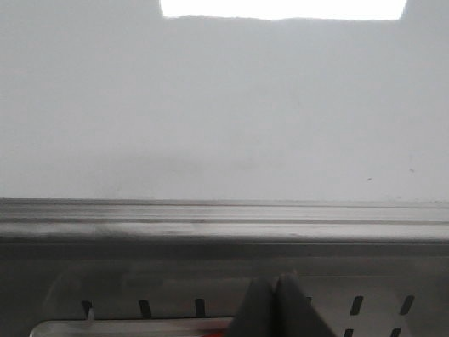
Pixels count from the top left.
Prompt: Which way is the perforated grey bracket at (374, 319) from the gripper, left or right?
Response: Right

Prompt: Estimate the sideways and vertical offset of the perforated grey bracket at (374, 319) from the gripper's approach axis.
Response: 8.0 centimetres to the right, 13.6 centimetres down

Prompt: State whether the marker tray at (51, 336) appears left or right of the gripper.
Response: Left

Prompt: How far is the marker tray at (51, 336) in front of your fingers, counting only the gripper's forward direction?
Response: 15.6 centimetres

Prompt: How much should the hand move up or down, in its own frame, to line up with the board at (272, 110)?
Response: 3.7 centimetres up

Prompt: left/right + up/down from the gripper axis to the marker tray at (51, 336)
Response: 16.3 centimetres to the left, 13.5 centimetres down

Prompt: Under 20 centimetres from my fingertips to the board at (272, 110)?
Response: Yes

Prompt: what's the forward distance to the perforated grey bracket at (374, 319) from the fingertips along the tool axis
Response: 17.4 centimetres

